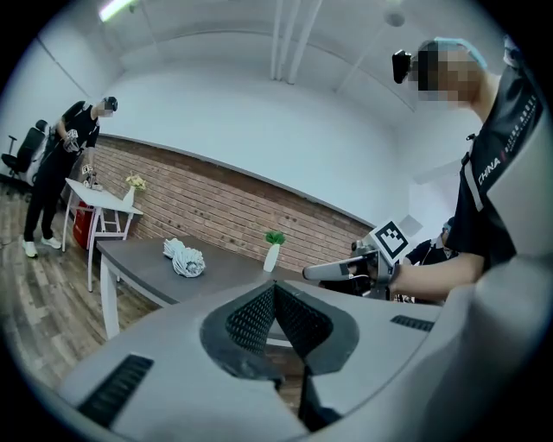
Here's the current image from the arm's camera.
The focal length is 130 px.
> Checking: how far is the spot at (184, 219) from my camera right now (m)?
around 1.048 m
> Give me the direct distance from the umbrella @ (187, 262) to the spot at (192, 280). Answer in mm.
around 70 mm
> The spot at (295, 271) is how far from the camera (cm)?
around 115.0 cm
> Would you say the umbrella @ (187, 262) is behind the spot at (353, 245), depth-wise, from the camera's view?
yes
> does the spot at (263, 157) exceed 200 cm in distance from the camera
no
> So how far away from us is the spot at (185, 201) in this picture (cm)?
around 106.4 cm
